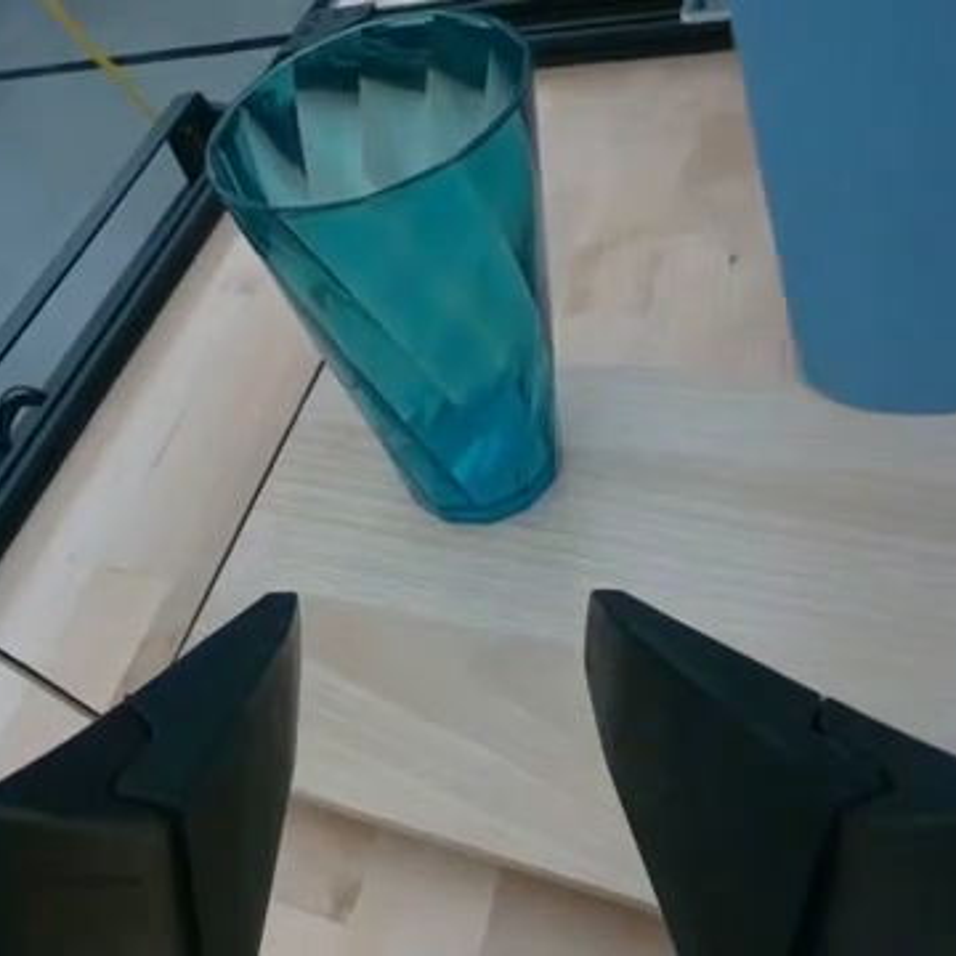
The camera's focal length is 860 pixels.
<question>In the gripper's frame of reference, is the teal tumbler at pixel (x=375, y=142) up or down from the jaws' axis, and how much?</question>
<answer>Up: 6.5cm</answer>
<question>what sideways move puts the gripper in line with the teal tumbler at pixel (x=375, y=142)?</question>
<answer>Left: 0.8cm</answer>
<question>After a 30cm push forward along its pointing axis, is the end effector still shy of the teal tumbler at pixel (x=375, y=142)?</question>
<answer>No</answer>
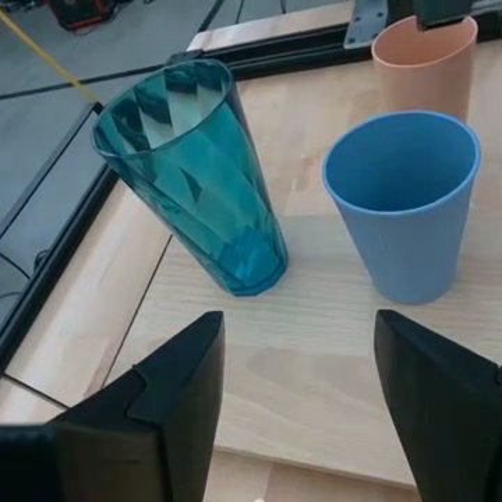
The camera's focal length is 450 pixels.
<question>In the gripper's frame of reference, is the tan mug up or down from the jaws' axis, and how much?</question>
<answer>Up: 7.3cm</answer>
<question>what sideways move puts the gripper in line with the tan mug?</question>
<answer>Right: 11.0cm</answer>
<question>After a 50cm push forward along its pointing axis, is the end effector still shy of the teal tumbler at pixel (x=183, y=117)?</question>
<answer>No</answer>
